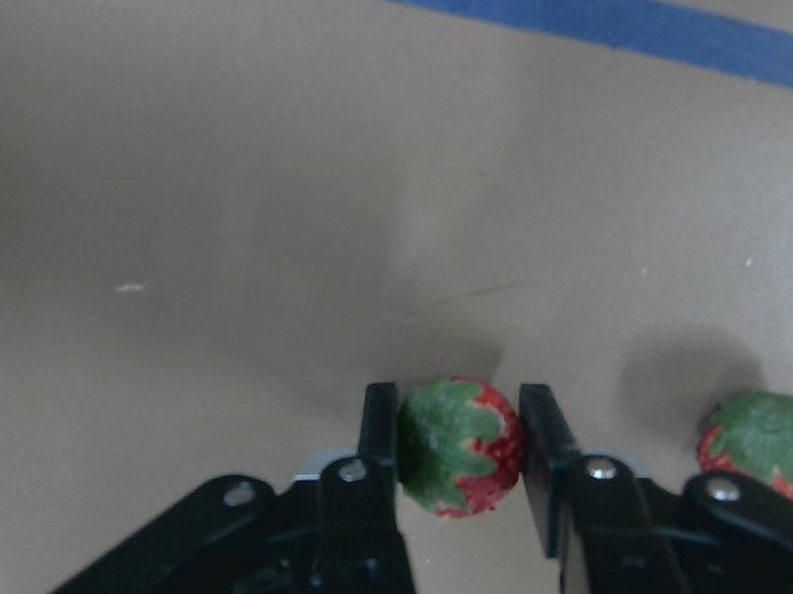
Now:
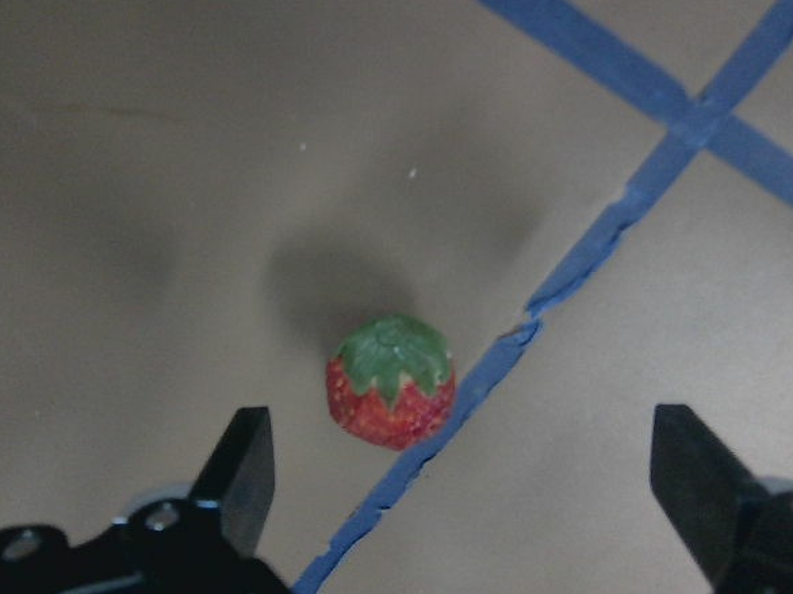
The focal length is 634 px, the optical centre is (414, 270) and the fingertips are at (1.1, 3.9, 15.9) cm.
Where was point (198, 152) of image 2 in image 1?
[550, 302]
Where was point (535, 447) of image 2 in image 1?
out of view
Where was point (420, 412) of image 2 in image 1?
out of view
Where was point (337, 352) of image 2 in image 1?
[721, 447]
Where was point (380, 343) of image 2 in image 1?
[765, 430]
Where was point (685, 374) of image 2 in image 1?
out of view
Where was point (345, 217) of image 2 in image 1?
[690, 318]
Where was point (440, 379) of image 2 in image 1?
out of view
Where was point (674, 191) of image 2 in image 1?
out of view
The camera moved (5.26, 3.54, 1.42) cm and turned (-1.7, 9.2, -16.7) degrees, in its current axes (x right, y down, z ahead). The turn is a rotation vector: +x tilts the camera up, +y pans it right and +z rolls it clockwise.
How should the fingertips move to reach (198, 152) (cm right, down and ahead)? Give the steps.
Match in image 1: (550, 302)
Lens distortion: small
Without the rotation = (550, 302) rotated by (1.7, -9.2, 16.7) degrees = (436, 305)
Disparity in x = 436 - 198 = 238 px
Pixels from centre = 436 - 414 = 22 px
Depth = (focal length × move right - pixels from centre × move ahead) / disparity = (634 × 5.26 - 22 × 1.42) / 238 = (3334.84 - 31.24) / 238 = 3303.6 / 238 = 13.9 cm
Right of the camera = (x - centre x) × depth / focal length = (198 - 414) × 13.9 / 634 = -4.7 cm
Down from the camera = (y - centre y) × depth / focal length = (152 - 270) × 13.9 / 634 = -2.6 cm
From the fingertips = (right, down, depth) - fingertips = (-4.7, -2.6, 13.9) - (1.1, 3.9, 15.9) = (-5.8, -6.5, -2.0) cm
Between the fingers? no
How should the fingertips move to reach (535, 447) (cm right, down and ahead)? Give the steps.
Match in image 1: out of view, so can't triangulate
Estimated depth ≈ 19.5 cm
Right of the camera = (x - centre x) × depth / focal length = (535 - 414) × 19.5 / 634 = 3.7 cm
Down from the camera = (y - centre y) × depth / focal length = (447 - 270) × 19.5 / 634 = 5.4 cm
From the fingertips = (right, down, depth) - fingertips = (3.7, 5.4, 19.5) - (1.1, 3.9, 15.9) = (2.6, 1.5, 3.6) cm
Between the fingers? no
